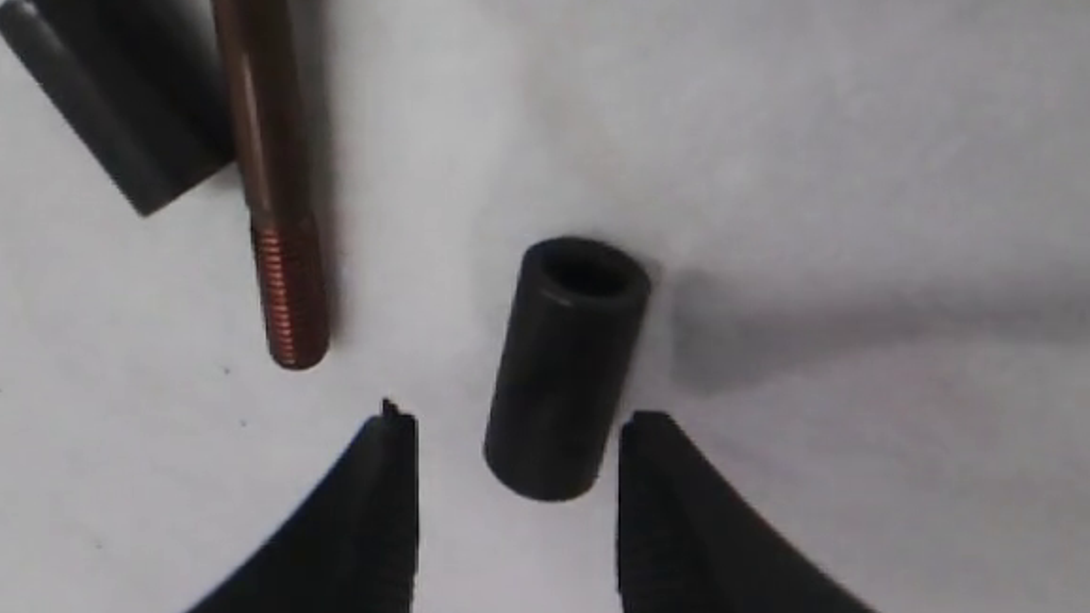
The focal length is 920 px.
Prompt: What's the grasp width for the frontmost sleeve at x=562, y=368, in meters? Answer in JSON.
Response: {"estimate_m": 0.018}

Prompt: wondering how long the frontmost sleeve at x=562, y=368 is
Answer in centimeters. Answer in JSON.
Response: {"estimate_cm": 3.9}

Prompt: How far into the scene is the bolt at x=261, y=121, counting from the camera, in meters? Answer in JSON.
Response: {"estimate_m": 0.133}

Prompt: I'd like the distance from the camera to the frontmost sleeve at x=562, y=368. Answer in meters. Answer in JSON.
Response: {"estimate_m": 0.126}

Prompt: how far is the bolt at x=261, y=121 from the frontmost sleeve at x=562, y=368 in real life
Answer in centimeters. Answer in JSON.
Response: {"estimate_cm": 5.5}

